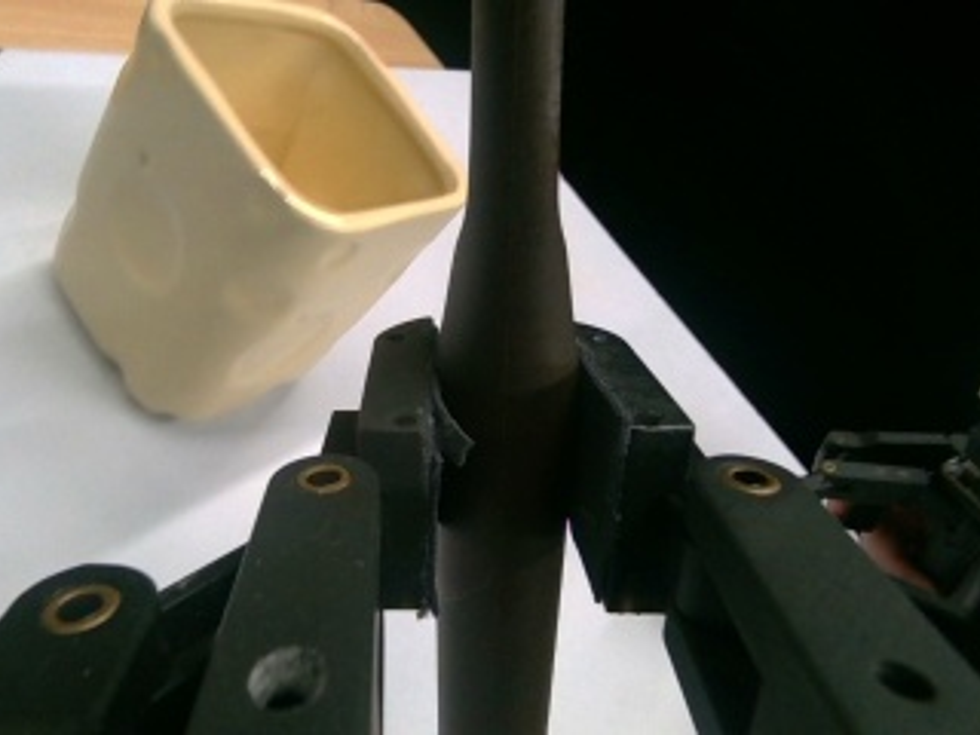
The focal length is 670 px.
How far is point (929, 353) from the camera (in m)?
0.97
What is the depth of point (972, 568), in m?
0.29
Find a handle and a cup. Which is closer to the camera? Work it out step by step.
Handle: at (509, 353), depth ~ 8.6 cm
Cup: at (237, 215), depth ~ 16.2 cm
Depths: 8.6 < 16.2
Answer: handle
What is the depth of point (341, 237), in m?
0.16
